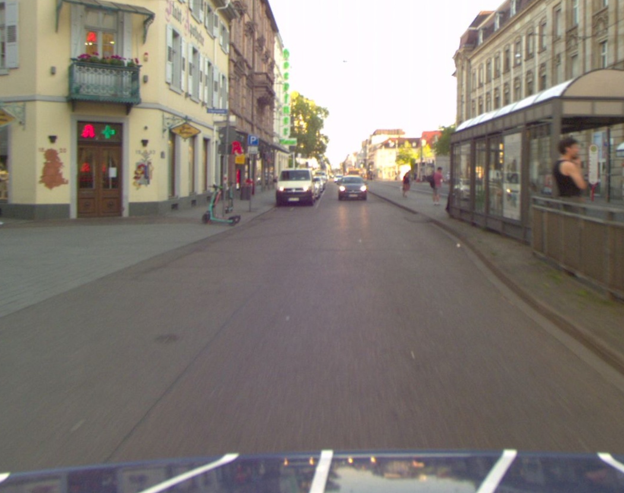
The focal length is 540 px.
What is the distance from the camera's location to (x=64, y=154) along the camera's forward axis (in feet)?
54.5

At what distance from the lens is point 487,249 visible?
10.6 metres

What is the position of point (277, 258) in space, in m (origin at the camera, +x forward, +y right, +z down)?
(10.68, -0.64, 0.19)

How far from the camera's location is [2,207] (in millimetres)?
17047

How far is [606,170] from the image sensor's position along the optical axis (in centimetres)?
3318

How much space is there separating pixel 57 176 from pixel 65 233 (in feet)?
9.77

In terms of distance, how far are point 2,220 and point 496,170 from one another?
14676mm

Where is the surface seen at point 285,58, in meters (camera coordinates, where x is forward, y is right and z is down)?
(56.11, -2.72, -20.21)

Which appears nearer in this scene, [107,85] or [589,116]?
[589,116]

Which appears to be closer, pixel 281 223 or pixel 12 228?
pixel 12 228

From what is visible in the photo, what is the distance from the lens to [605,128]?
32.5ft

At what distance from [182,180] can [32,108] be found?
6.20 meters

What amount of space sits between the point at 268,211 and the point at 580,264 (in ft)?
59.5

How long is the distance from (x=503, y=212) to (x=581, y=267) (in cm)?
485

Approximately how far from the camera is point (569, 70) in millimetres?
38793

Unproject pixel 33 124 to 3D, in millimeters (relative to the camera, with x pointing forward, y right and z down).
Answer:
(16089, -8296, -3695)

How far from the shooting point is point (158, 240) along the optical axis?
539 inches

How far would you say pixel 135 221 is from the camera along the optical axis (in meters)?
17.5

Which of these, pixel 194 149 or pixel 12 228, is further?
pixel 194 149

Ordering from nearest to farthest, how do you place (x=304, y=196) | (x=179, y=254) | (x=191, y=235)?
(x=179, y=254) < (x=191, y=235) < (x=304, y=196)

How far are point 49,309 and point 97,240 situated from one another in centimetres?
648

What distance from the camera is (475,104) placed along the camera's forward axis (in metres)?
67.4

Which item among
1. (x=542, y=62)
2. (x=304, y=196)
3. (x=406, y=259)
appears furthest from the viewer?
(x=542, y=62)
